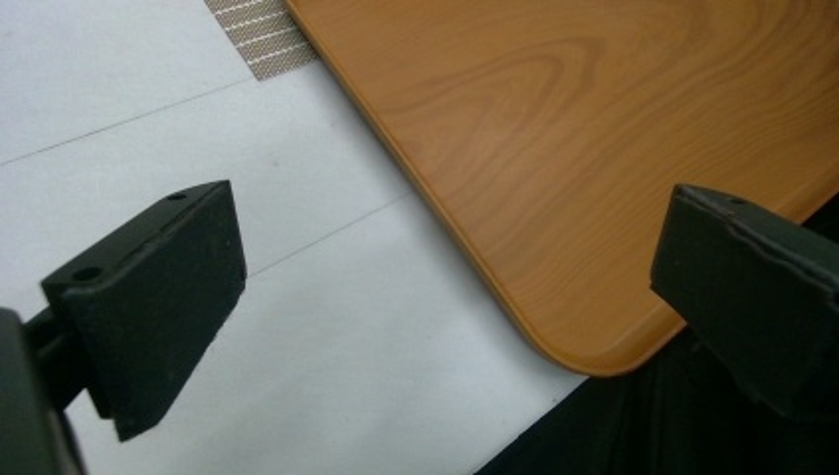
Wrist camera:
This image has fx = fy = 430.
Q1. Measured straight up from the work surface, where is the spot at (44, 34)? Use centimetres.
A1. 0.0

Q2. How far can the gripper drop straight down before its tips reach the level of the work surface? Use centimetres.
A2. 7.5

